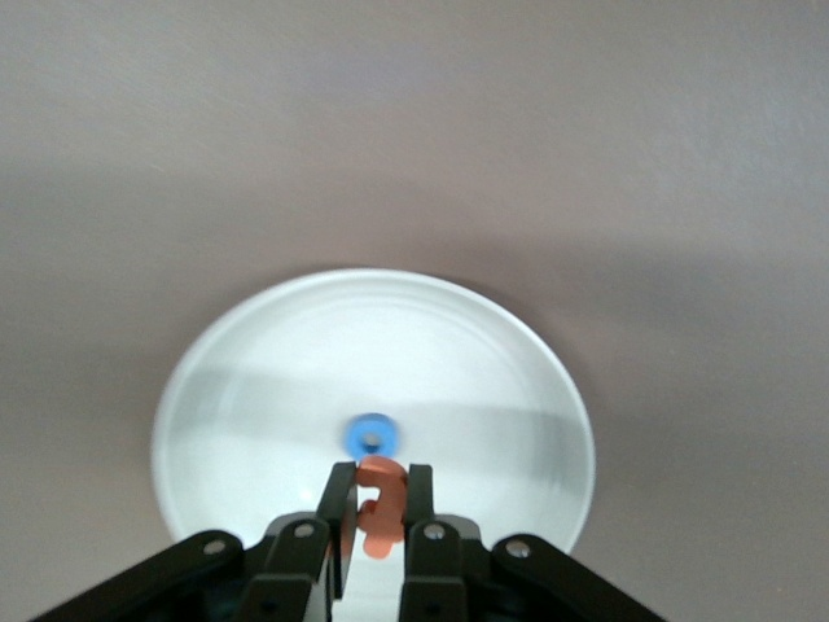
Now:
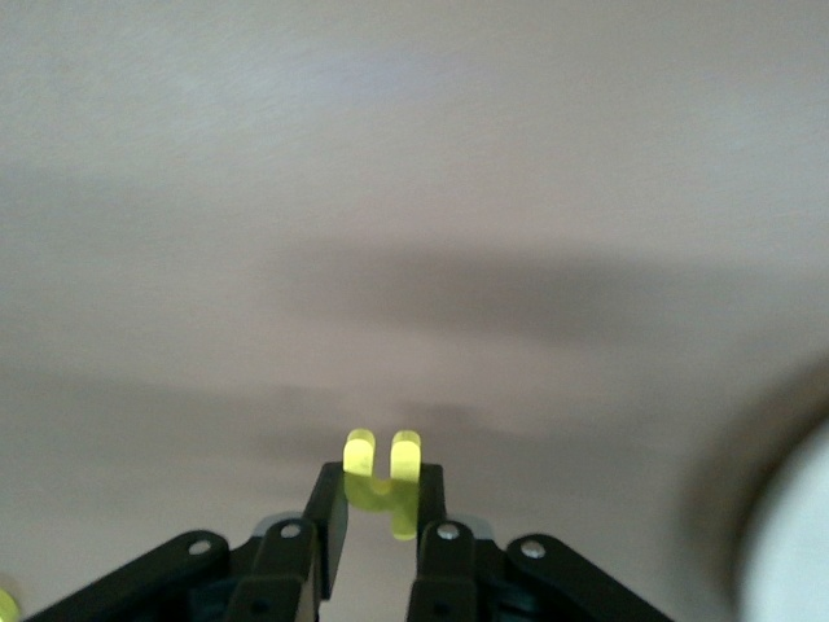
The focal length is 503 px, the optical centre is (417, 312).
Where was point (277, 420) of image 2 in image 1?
out of view
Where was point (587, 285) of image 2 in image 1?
[3, 235]
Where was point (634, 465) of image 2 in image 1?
[93, 392]
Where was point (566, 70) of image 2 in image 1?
out of view
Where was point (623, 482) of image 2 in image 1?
[89, 407]
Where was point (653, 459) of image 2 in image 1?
[107, 386]
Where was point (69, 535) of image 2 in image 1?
out of view
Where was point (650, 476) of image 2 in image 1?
[110, 401]
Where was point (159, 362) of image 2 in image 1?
out of view
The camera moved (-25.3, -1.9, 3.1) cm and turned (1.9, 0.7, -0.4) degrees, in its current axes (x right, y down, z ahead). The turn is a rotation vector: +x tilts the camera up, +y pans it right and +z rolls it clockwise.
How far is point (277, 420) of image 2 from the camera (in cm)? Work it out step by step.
Match in image 1: out of view, so can't triangulate
Depth by eye ≈ 20.4 cm
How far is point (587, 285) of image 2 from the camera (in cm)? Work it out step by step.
Match in image 1: (3, 235)
Lens distortion: small
With the camera's turn undone = (3, 235) rotated by (-1.9, -0.7, 0.4) degrees = (-5, 248)
Disparity in x = -5 - 587 = -592 px
Pixels from centre = -5 - 417 = -422 px
Depth = (focal length × move right - pixels from centre × move ahead) / disparity = (503 × (-25.3) - (-422) × 3.1) / (-592) = (-12725.9 - (-1308.2)) / (-592) = -11417.7 / (-592) = 19.3 cm
